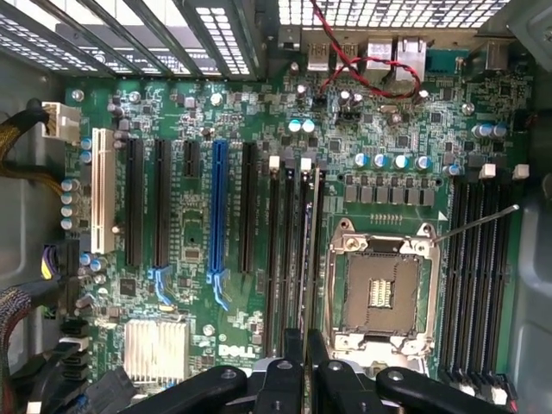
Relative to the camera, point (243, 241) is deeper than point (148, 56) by 3.6 centimeters.
